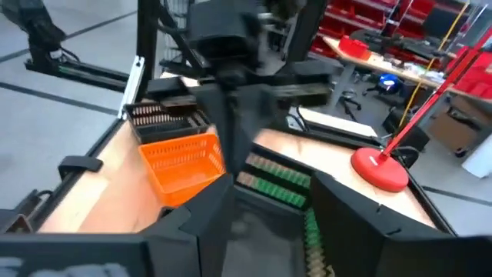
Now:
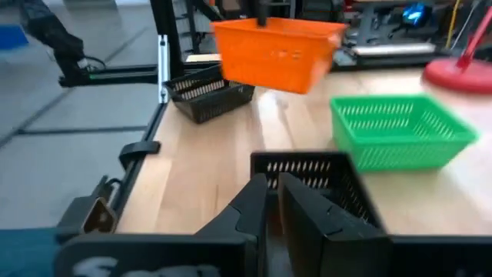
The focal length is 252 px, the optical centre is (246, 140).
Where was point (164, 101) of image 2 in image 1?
[122, 117]
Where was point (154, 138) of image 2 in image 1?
[99, 156]
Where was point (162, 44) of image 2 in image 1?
[137, 65]
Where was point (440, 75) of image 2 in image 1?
[360, 162]
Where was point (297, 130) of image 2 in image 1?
hidden
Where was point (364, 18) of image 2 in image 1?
[346, 70]
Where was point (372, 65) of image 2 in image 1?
[315, 135]
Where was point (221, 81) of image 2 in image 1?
[181, 117]
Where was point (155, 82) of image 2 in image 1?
[121, 93]
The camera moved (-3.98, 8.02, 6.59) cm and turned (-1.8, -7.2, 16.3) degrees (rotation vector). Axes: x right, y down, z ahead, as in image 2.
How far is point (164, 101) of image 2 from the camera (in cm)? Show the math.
Match in image 1: (122, 117)
Lens distortion: small
Corrected for the turn = (122, 117) rotated by (1.8, 7.2, -16.3) degrees = (156, 140)
Disparity in y = 140 - 101 = 39 px
Pixels from centre = 140 - 140 = 0 px
Depth = (focal length · move down - pixels from centre · move ahead) / disparity = (252 · 8.02 - 0 · 6.59) / 39 = (2021.04 - 0) / 39 = 2021.04 / 39 = 51.8 cm
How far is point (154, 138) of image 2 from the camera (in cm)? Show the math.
Match in image 1: (99, 156)
Lens distortion: small
Corrected for the turn = (99, 156) rotated by (1.8, 7.2, -16.3) degrees = (147, 181)
Disparity in y = 181 - 138 = 43 px
Pixels from centre = 181 - 140 = 41 px
Depth = (focal length · move down - pixels from centre · move ahead) / disparity = (252 · 8.02 - 41 · 6.59) / 43 = (2021.04 - 270.19) / 43 = 1750.85 / 43 = 40.7 cm
